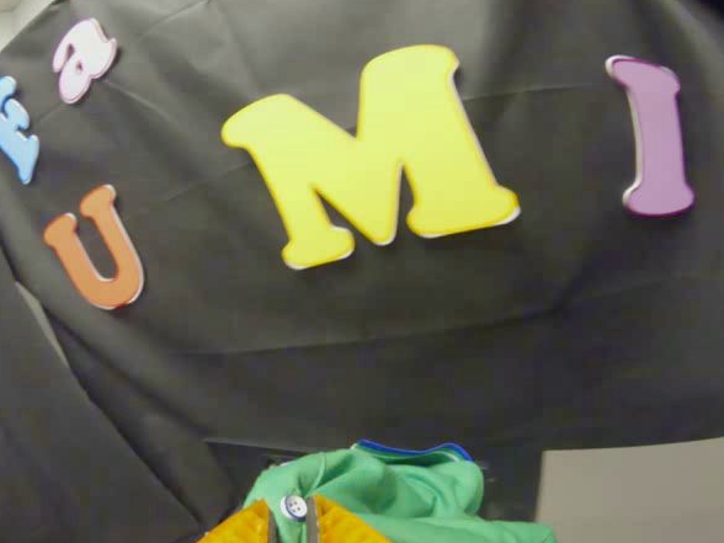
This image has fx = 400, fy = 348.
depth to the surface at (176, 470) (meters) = 1.031
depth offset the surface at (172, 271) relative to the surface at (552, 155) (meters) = 0.257
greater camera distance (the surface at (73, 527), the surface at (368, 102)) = surface at (73, 527)
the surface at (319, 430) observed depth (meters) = 0.849
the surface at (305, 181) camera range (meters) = 0.594
